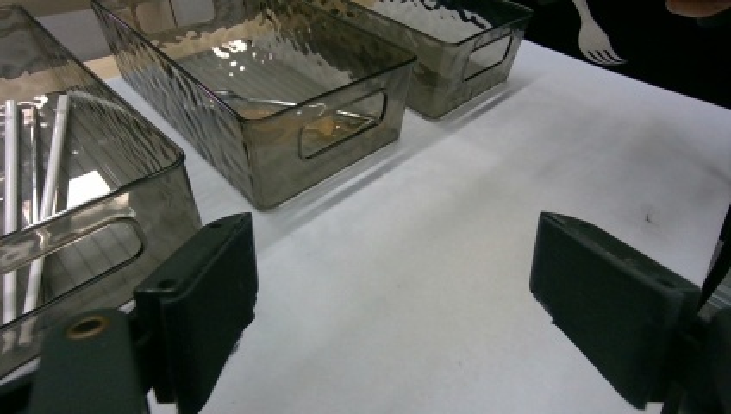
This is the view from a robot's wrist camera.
What's the z-distance of the spot at column 654, row 214 from the camera? Give it in inches.
It's 12 inches away.
Quick one: the spot at column 423, row 259 or the spot at column 350, row 382, which is farther out from the camera?
That would be the spot at column 423, row 259.
How much more distant from the viewpoint is the spot at column 214, row 169 than the spot at column 137, row 131? Give it in inches.
3 inches more distance.
Depth reading at the spot at column 373, row 185? Give it in inches.
The camera is 12 inches from the spot at column 373, row 185.
